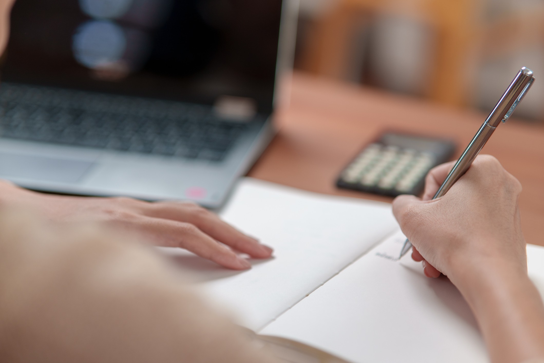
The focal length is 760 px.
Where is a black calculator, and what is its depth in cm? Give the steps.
Location: (396, 164)
Endpoints: (336, 182), (455, 146)
Apparent size = √((455 − 336)² + (182 − 146)²) = 124 px
Physical size ≈ 9.5 cm
Depth = focal length × physical size / apparent size = 760 × 9.5 / 124 = 58.2 cm
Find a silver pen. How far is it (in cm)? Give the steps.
Location: (486, 134)
Endpoints: (399, 257), (530, 70)
Apparent size = √((530 − 399)² + (257 − 70)²) = 228 px
Physical size ≈ 12.5 cm
Depth = focal length × physical size / apparent size = 760 × 12.5 / 228 = 41.7 cm
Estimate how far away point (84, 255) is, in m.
0.30
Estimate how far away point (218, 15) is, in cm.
64.7
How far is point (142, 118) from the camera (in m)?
0.64
